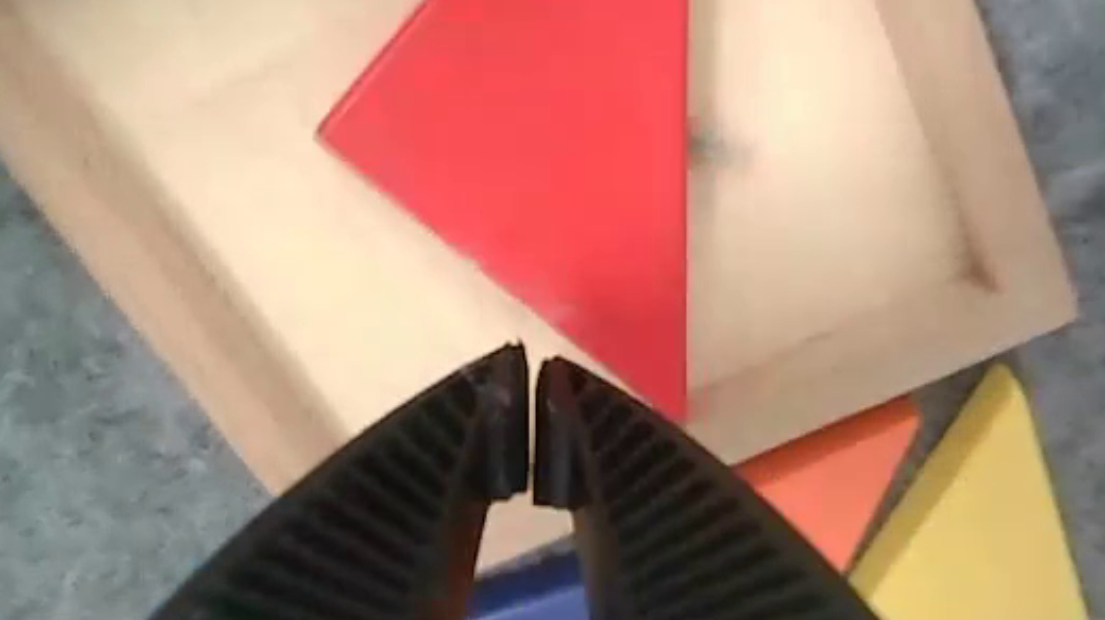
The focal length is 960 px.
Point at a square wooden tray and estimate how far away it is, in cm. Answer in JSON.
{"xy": [921, 37], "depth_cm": 12.3}
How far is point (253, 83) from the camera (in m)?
0.13
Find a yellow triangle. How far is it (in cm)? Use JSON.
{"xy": [991, 565], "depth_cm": 15.7}
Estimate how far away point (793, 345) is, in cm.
14.6
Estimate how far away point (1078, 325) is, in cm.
14.8
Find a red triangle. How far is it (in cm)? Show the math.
Pixel: (562, 141)
Opposite edges: (373, 64), (685, 66)
Apparent size = √((685 - 373)² + (66 - 64)²) = 312 px
Physical size ≈ 4.1 cm
Depth = focal length · physical size / apparent size = 960 · 4.1 / 312 = 12.6 cm
